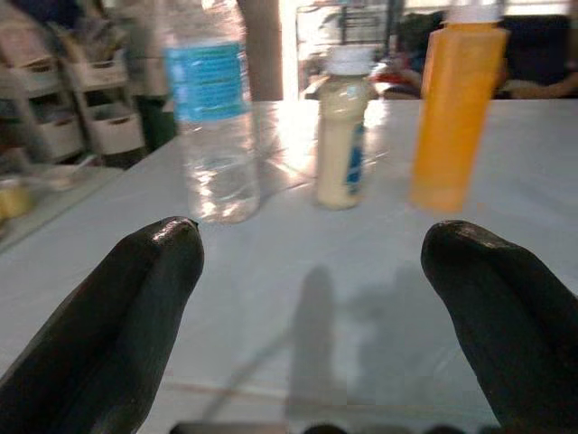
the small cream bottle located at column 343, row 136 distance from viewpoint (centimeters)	32.1
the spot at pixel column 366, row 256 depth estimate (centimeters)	28.9
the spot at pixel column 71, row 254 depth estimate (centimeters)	29.8
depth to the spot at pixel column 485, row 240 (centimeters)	8.0
